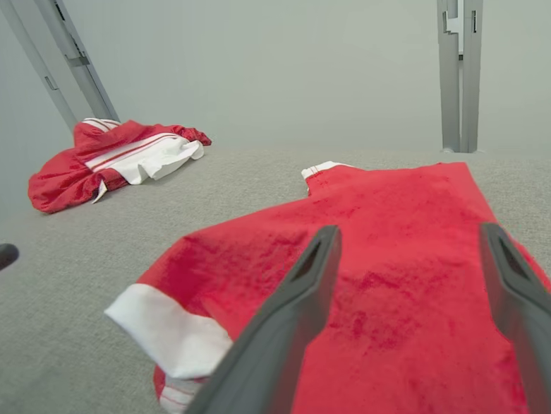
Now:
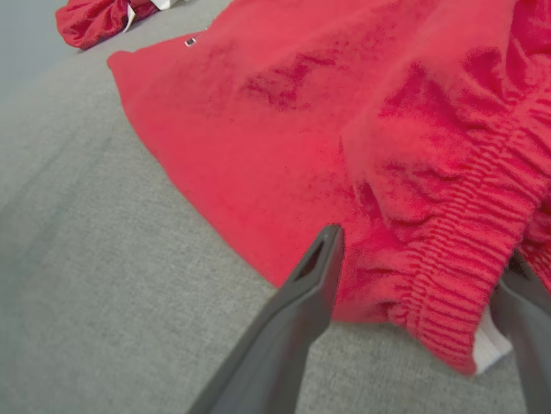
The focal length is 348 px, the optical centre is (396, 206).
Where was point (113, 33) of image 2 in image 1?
[82, 202]
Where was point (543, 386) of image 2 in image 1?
on the gripper
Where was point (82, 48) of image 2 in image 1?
[48, 212]
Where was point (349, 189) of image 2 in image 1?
out of view
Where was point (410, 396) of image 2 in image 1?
out of view
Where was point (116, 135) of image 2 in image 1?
[74, 327]
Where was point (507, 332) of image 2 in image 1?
on the gripper
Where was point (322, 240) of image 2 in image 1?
on the gripper
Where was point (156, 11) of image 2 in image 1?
[126, 185]
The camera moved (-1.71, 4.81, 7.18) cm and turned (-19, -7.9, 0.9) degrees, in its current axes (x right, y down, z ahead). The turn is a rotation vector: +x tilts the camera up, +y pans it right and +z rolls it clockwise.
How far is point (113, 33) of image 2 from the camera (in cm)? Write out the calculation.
In image 1: (82, 202)
Lens distortion: too large to triangulate
Depth by eye ≈ 37.2 cm
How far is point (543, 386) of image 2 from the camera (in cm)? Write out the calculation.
In image 1: it moves with the camera, so can't triangulate
Depth by eye ≈ 6.5 cm
